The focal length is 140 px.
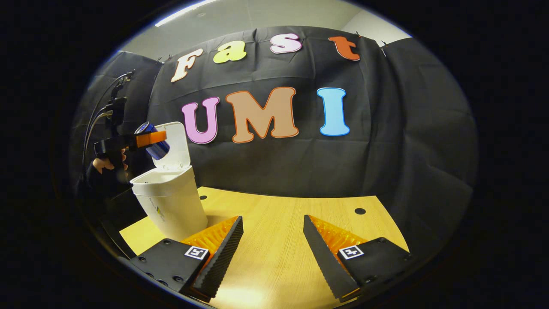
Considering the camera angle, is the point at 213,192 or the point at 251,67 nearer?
the point at 251,67

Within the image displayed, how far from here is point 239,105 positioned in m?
0.703

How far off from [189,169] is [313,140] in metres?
0.600

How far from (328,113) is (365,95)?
0.952 feet

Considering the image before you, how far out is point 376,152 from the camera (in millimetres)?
652

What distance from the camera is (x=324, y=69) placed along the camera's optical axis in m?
0.566

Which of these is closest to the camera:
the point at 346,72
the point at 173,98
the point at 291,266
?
the point at 291,266

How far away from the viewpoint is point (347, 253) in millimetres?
62

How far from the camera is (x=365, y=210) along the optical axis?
56.0 cm

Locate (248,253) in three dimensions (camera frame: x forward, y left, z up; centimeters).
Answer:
(38.5, 7.8, -32.5)

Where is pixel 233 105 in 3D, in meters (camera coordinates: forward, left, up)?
(0.708, 0.216, 0.401)

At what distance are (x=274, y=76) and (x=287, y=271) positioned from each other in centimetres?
96.7

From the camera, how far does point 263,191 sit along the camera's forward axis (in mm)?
849

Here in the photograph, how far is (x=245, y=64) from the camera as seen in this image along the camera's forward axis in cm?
61.2

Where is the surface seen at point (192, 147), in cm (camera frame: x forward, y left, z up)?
(83.2, 53.0, 15.5)

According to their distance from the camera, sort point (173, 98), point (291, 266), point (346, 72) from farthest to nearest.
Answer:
point (173, 98)
point (346, 72)
point (291, 266)

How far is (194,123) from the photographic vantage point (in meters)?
0.773

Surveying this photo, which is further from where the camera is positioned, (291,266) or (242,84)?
(242,84)

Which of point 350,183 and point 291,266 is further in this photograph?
point 350,183

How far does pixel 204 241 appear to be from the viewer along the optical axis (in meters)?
0.087

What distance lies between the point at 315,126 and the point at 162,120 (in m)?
1.121

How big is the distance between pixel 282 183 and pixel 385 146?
2.271ft

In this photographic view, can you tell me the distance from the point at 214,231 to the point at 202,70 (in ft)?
3.482
